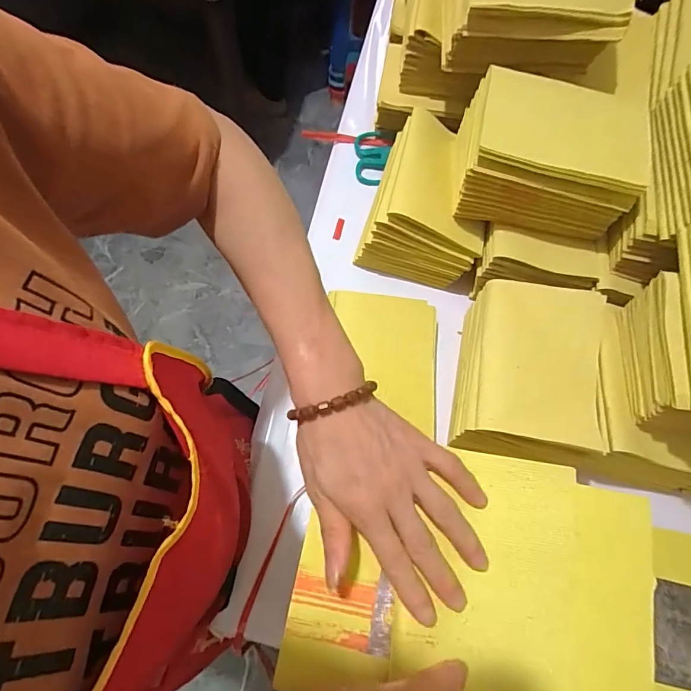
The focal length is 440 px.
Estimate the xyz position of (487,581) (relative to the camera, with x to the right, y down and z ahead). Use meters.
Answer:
(0.092, 0.152, 0.281)

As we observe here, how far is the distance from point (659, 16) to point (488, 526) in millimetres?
661

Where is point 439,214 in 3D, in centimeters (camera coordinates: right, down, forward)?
(12.9, -18.0, 60.1)

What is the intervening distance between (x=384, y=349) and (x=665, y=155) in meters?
0.346

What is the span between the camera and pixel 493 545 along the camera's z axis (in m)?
0.289

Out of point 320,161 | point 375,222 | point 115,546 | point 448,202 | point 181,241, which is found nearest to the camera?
point 115,546

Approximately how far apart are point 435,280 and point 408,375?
0.399 ft

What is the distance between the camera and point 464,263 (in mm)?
494

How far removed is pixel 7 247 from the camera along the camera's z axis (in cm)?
17.8

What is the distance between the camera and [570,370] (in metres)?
0.429

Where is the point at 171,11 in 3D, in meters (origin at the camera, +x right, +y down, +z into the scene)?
(-0.474, -0.914, 1.210)

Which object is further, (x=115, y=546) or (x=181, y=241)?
(x=181, y=241)

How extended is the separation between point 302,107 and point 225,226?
2.073 metres

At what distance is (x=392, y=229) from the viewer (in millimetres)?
476

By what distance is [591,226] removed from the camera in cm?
45.5

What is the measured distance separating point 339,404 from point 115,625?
15.4 centimetres

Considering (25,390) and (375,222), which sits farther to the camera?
(375,222)

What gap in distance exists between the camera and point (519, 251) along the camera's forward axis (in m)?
0.474

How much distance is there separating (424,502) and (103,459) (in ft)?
0.610

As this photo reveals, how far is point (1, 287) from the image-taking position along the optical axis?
173 mm

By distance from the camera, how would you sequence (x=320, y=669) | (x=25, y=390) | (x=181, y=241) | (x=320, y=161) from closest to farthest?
(x=25, y=390) → (x=320, y=669) → (x=181, y=241) → (x=320, y=161)

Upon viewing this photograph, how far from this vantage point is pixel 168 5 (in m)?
1.194

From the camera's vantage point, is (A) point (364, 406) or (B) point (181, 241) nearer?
(A) point (364, 406)
